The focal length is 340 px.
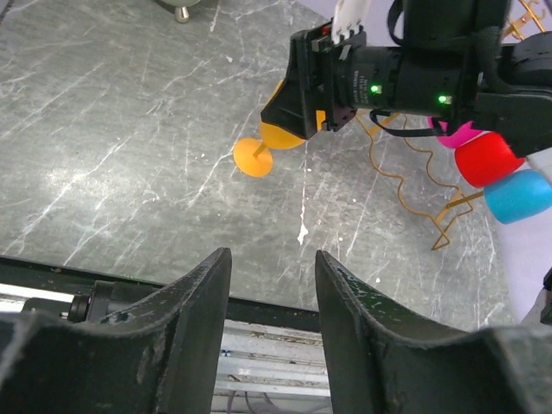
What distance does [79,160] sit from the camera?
454 millimetres

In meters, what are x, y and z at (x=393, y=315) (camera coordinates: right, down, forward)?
(0.029, 0.025, 0.081)

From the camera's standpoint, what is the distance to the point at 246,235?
535mm

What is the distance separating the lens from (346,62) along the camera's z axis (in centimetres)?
30.7

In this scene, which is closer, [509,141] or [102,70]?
[509,141]

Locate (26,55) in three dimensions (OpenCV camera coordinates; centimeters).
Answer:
(-34.7, -21.4, 46.6)

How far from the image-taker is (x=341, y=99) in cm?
32.2

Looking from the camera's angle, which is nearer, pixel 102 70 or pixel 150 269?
pixel 150 269

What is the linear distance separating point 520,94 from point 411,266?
20.11 inches

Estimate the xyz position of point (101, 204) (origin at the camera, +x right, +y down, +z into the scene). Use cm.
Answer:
(-23.2, -0.6, 44.9)

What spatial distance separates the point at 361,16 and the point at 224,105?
33.6 cm

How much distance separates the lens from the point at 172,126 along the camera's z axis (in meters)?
0.537

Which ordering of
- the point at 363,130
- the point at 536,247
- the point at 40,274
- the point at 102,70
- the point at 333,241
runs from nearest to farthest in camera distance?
the point at 40,274 < the point at 102,70 < the point at 333,241 < the point at 363,130 < the point at 536,247

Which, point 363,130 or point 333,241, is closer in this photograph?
point 333,241

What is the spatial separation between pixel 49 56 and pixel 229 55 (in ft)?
0.975

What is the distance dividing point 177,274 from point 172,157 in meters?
0.180

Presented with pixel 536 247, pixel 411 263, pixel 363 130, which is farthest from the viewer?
pixel 536 247

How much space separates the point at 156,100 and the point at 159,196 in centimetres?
16.4

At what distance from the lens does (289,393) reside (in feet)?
1.581

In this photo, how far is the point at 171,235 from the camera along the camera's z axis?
480 mm

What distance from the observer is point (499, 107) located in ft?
0.780

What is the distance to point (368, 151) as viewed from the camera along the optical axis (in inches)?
29.10

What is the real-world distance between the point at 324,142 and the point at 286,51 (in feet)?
0.726
